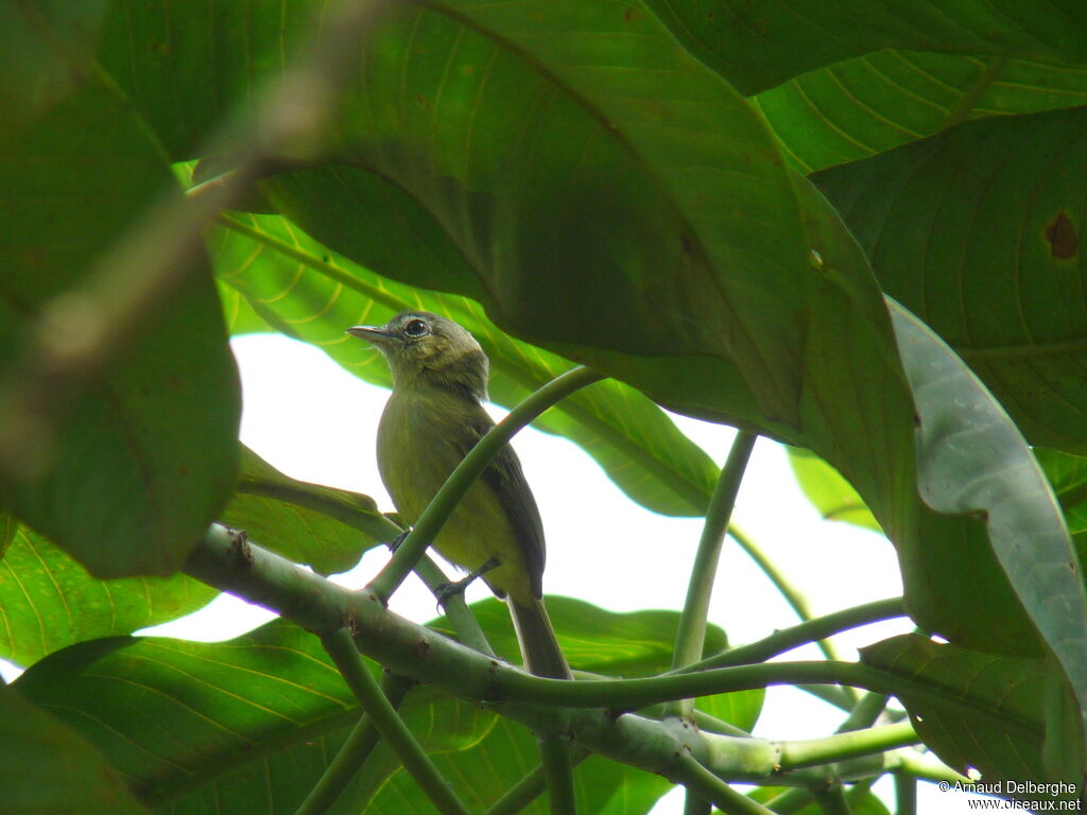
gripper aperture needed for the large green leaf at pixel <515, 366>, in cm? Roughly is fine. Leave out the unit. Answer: 9
